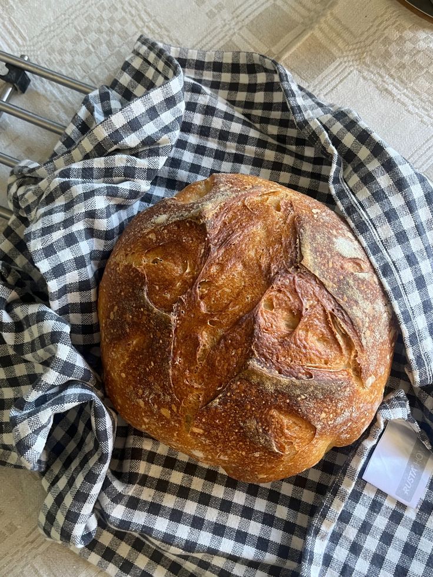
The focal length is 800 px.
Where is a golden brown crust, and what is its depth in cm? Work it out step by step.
Pixel: (244, 327)
Endpoints: (145, 212), (343, 444)
Size in pixels = sqrt((343 - 145)**2 + (444 - 212)**2) = 305 px
Real size ~ 22.0 cm
Depth = focal length * real size / size in pixels = 800 * 22.0 / 305 = 57.7 cm
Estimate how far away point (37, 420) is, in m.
0.59
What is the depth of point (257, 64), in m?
0.69
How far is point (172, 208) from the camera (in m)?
0.60
